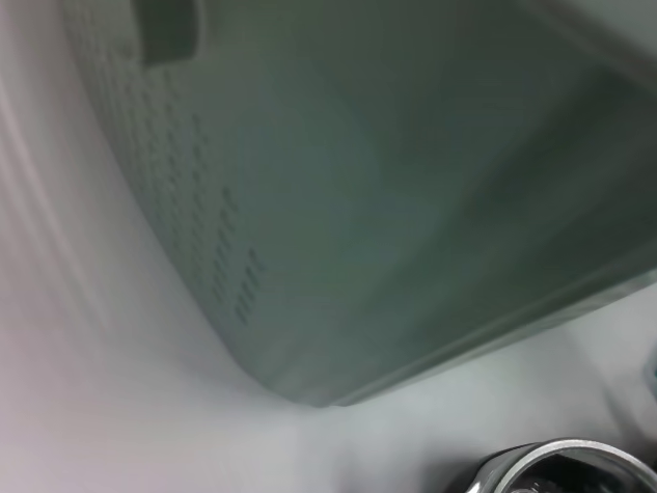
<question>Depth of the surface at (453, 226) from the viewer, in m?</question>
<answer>0.076 m.</answer>
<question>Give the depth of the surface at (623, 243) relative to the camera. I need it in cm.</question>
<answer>6.7 cm.</answer>
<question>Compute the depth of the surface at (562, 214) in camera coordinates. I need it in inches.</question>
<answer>2.6 in.</answer>
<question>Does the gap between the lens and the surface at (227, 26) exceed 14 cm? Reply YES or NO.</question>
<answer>NO.</answer>
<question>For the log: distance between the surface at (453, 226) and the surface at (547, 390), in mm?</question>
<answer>189 mm.</answer>
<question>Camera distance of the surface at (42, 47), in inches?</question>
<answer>9.6 in.</answer>
